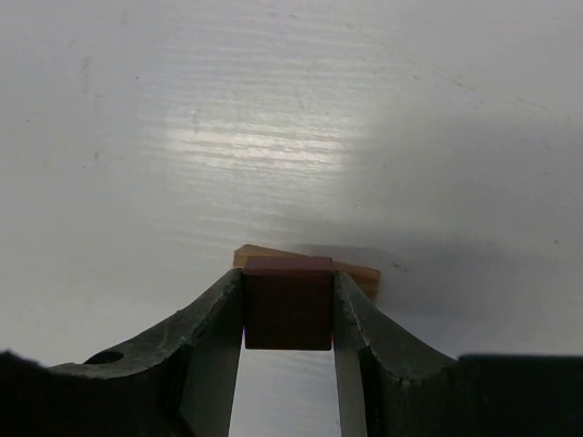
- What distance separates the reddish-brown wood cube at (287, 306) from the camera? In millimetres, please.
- Close to 148 mm.
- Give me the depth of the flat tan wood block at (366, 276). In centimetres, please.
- Looks like 17.7 cm.
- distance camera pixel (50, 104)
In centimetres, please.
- Its depth is about 19.8 cm.
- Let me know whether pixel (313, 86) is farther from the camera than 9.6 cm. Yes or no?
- yes
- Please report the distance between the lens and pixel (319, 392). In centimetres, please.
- Roughly 19.0 cm from the viewpoint.
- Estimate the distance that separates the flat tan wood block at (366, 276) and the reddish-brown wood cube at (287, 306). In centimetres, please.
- Approximately 4.4 cm.
